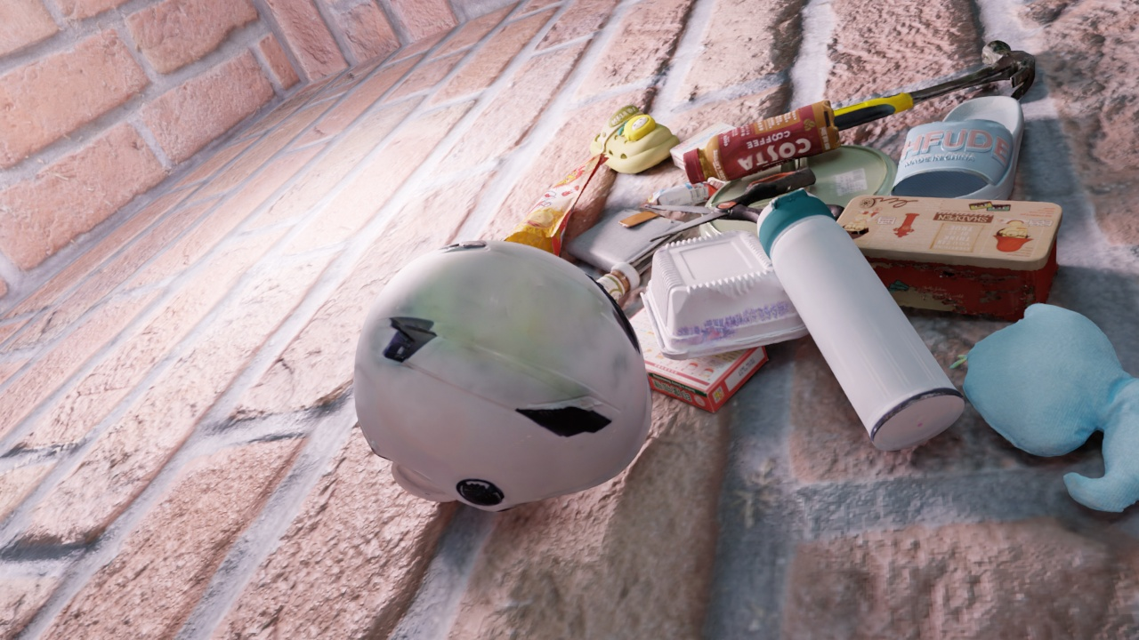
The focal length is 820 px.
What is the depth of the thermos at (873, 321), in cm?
62.7
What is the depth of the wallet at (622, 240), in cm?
98.5
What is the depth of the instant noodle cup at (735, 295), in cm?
76.1
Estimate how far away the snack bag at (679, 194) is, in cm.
101.4
